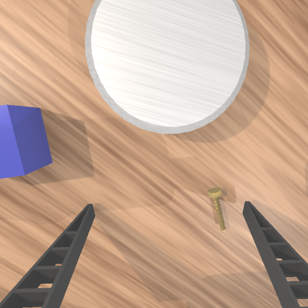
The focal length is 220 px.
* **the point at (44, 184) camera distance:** 15.3 centimeters.
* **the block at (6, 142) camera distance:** 11.6 centimeters.
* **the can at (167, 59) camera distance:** 10.8 centimeters.
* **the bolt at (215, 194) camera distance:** 14.6 centimeters.
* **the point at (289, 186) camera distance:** 15.6 centimeters.
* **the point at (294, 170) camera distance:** 15.4 centimeters.
